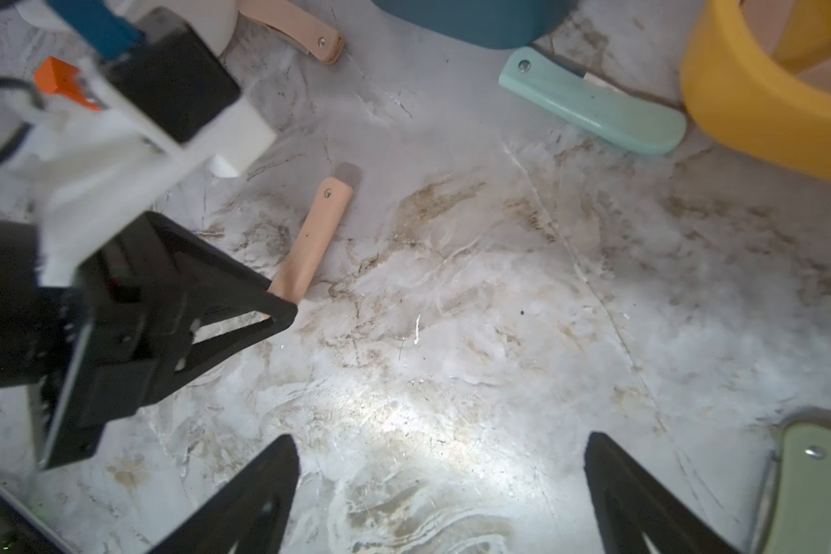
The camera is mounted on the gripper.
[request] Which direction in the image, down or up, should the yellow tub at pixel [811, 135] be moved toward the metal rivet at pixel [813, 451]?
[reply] down
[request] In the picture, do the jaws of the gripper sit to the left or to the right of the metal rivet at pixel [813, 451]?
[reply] left
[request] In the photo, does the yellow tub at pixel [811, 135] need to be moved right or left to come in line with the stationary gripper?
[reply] left
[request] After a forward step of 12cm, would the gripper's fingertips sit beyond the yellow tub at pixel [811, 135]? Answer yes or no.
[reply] yes
